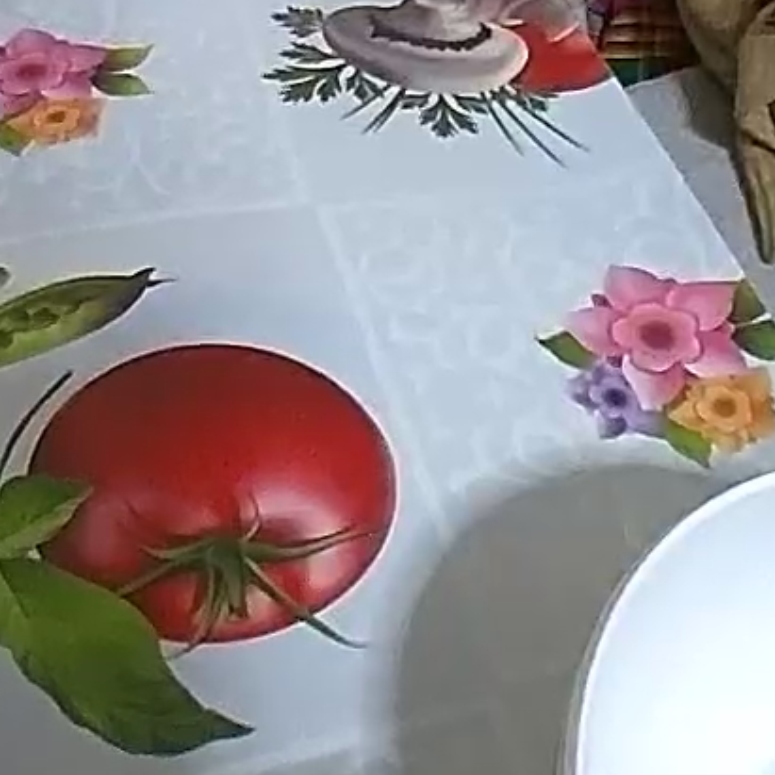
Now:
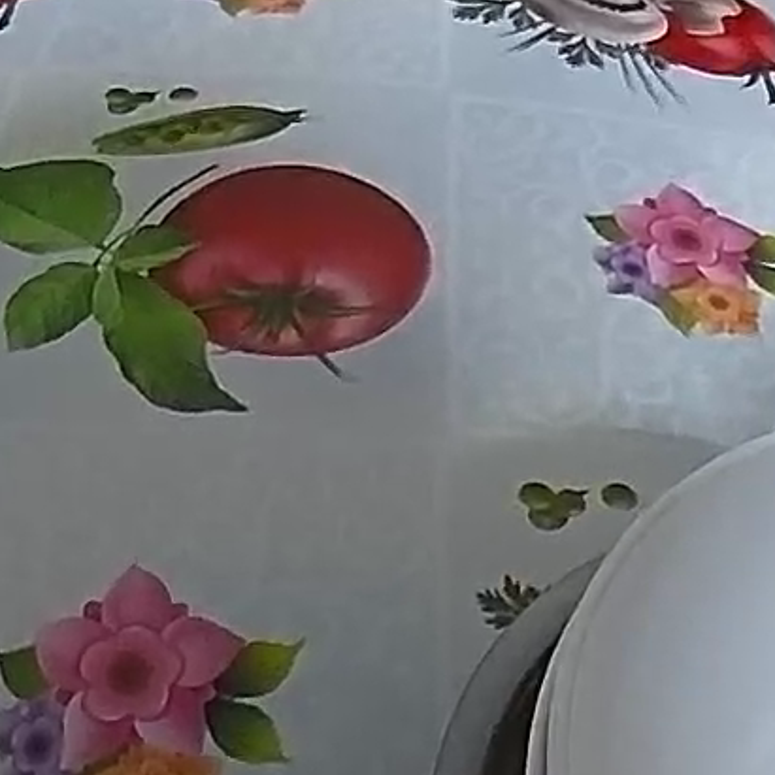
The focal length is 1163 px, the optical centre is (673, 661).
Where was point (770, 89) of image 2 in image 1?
out of view
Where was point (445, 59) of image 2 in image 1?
out of view
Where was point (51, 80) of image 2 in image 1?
out of view
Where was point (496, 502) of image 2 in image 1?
out of view
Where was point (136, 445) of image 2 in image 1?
out of view
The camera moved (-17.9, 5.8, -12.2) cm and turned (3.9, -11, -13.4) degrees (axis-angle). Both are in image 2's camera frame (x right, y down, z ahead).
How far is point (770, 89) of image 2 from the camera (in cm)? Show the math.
Match in image 1: out of view, so can't triangulate
Estimated depth ≈ 34.8 cm
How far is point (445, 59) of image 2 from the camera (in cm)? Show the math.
Match in image 1: out of view, so can't triangulate
Estimated depth ≈ 30.8 cm
